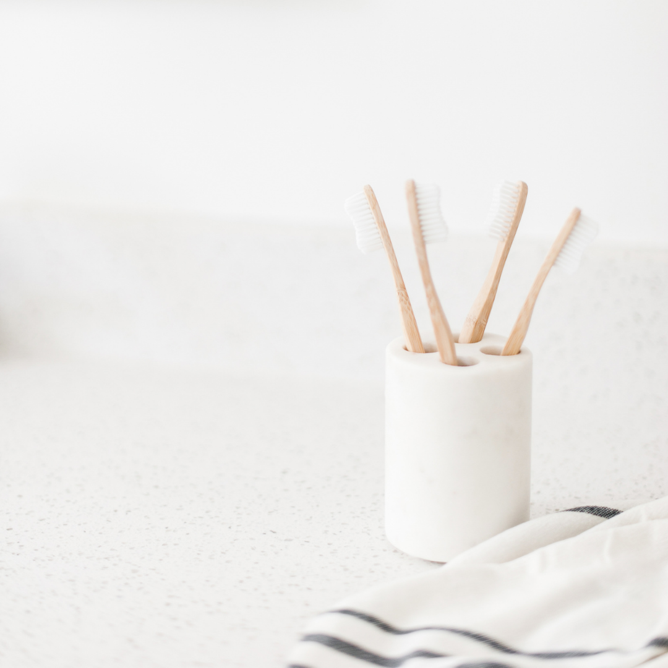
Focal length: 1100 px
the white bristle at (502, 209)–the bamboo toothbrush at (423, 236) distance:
5.5 centimetres.
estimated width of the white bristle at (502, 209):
1.3 centimetres.
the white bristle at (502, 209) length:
3.1 centimetres.
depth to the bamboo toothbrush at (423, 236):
54.5 centimetres.
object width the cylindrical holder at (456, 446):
7.6 centimetres.
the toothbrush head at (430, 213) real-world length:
2.9 centimetres.
